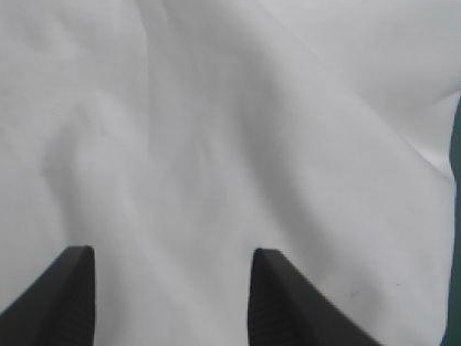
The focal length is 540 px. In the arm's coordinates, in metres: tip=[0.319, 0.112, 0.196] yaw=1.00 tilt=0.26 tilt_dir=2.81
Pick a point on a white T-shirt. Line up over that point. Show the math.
White T-shirt: pixel (173, 86)
Where the gripper would land: (184, 191)
Offset right in the picture ≈ -0.006 m
Offset up in the picture ≈ 0.044 m
Picture right, in the arm's axes = (cos(yaw), sin(yaw)) = (cos(1.00), sin(1.00)) = (0.540, 0.841)
Picture up, in the arm's axes = (-sin(yaw), cos(yaw)) = (-0.841, 0.540)
Move = offset right × picture right + offset up × picture up = -0.006 × (0.540, 0.841) + 0.044 × (-0.841, 0.540) = (-0.040, 0.019) m
Goal = tip + move = (0.319, 0.112) + (-0.040, 0.019) = (0.279, 0.131) m
Distance to move = √((-0.040)² + 0.019²) = 0.044 m
Already lined up (within 0.02 m)? 0.044 ≥ 0.02, so no
